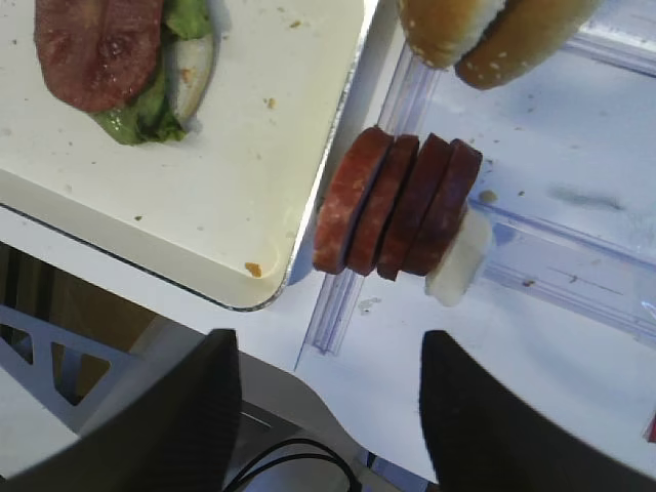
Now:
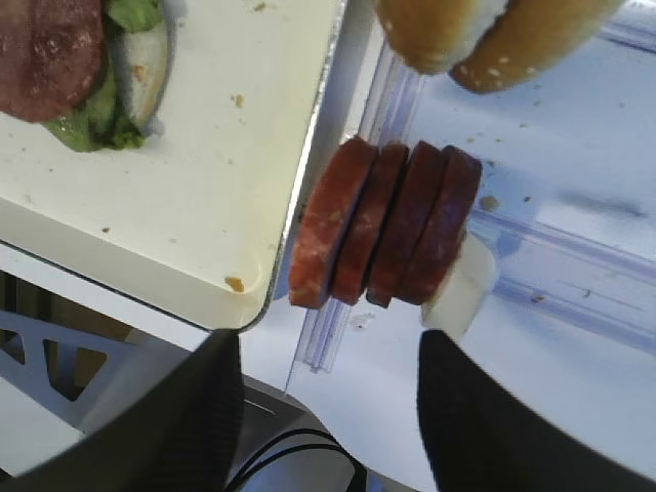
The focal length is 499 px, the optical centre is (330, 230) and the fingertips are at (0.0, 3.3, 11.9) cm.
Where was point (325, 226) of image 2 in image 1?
[348, 192]
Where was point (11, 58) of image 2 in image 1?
[78, 57]
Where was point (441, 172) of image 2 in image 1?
[447, 155]
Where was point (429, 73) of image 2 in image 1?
[441, 67]
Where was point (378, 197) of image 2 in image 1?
[393, 173]
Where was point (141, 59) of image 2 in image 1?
[189, 64]
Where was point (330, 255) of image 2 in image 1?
[351, 219]
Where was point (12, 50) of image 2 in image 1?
[80, 50]
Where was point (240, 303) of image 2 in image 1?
[258, 286]
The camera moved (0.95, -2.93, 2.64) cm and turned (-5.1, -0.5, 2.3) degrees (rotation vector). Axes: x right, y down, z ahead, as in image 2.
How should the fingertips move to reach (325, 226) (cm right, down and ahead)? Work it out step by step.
In image 1: (348, 192)
Lens distortion: small
Corrected for the turn = (348, 192) rotated by (5.1, 0.5, -2.3) degrees = (350, 146)
Shift in y = 146 - 226 = -80 px
Pixels from centre = 146 - 230 = -84 px
Depth = (focal length * move down - pixels from centre * move ahead) / shift = (499 * (-2.93) - (-84) * 2.64) / (-80) = (-1462.07 - (-221.76)) / (-80) = -1240.31 / (-80) = 15.5 cm
Right of the camera = (x - centre x) * depth / focal length = (325 - 330) * 15.5 / 499 = -0.2 cm
Down from the camera = (y - centre y) * depth / focal length = (226 - 230) * 15.5 / 499 = -0.1 cm
Offset = (right, down, depth) - fingertips = (-0.2, -0.1, 15.5) - (0.0, 3.3, 11.9) = (-0.2, -3.4, 3.6) cm
Between the fingers? no
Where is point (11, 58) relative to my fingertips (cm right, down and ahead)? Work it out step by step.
In image 1: (78, 57)
Lens distortion: small
Corrected for the turn = (78, 57) rotated by (5.1, 0.5, -2.3) degrees = (67, 17)
Shift in x = 67 - 11 = 56 px
Pixels from centre = 67 - 330 = -263 px
Depth = (focal length * move right - pixels from centre * move ahead) / shift = (499 * 0.95 - (-263) * 2.64) / 56 = (474.05 - (-694.32)) / 56 = 1168.37 / 56 = 20.9 cm
Right of the camera ≈ -13.2 cm
Down from the camera ≈ -7.1 cm
Offset = (right, down, depth) - fingertips = (-13.2, -7.1, 20.9) - (0.0, 3.3, 11.9) = (-13.2, -10.4, 9.0) cm
Between the fingers? no
